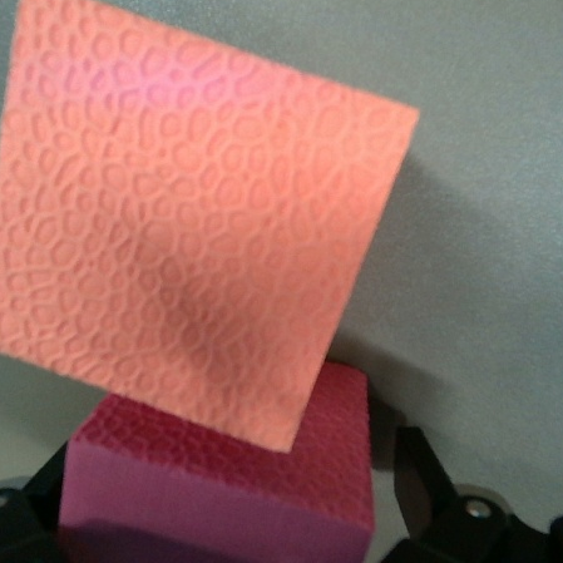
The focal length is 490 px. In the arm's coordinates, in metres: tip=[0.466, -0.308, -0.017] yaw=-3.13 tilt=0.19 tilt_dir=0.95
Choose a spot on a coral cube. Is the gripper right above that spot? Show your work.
Coral cube: pixel (179, 225)
Going straight down, the gripper lands at: (253, 450)
Gap right in the picture ≈ 0.004 m
Gap up in the picture ≈ 0.088 m
Picture right, in the arm's axes = (cos(yaw), sin(yaw)) = (cos(-3.13), sin(-3.13)) = (-1.000, -0.012)
Picture up, in the arm's axes = (-sin(yaw), cos(yaw)) = (0.012, -1.000)
Move = gap right × picture right + gap up × picture up = 0.004 × (-1.000, -0.012) + 0.088 × (0.012, -1.000) = (-0.003, -0.088) m
Goal = tip + move = (0.466, -0.308) + (-0.003, -0.088) = (0.463, -0.396) m
Distance to move = √((-0.003)² + (-0.088)²) = 0.088 m
Lined up (within 0.02 m)? 0.088 ≥ 0.02, so no
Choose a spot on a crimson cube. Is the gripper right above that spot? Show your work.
Crimson cube: pixel (218, 494)
Going straight down, the gripper lands at: (253, 450)
Gap right in the picture ≈ 0.007 m (measured in the arm's xy plane; from this camera angle, the point appears left of the landing spot)
Gap up in the picture ≈ 0.038 m (measured in the arm's xy plane; from this camera angle, the point appears below the landing spot)
Picture right, in the arm's axes = (cos(yaw), sin(yaw)) = (cos(-3.13), sin(-3.13)) = (-1.000, -0.012)
Picture up, in the arm's axes = (-sin(yaw), cos(yaw)) = (0.012, -1.000)
Move = gap right × picture right + gap up × picture up = 0.007 × (-1.000, -0.012) + 0.038 × (0.012, -1.000) = (-0.007, -0.038) m
Goal = tip + move = (0.466, -0.308) + (-0.007, -0.038) = (0.459, -0.346) m
Distance to move = √((-0.007)² + (-0.038)²) = 0.039 m
Lined up (within 0.02 m)? 0.039 ≥ 0.02, so no
